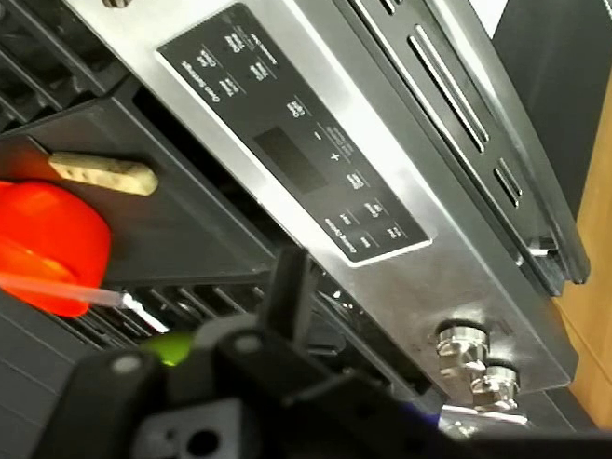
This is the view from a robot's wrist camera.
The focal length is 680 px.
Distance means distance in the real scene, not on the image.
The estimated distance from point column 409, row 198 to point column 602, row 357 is 61.7 centimeters.
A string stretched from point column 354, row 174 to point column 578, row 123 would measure 51.1 centimeters.
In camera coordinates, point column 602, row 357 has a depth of 97.7 centimeters.
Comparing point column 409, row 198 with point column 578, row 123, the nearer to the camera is point column 409, row 198.
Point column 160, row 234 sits 64.3 centimeters from the camera.
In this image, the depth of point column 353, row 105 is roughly 46.9 centimeters.
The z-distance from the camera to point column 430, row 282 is 59.0 centimeters.
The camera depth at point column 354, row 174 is 51.7 centimeters.
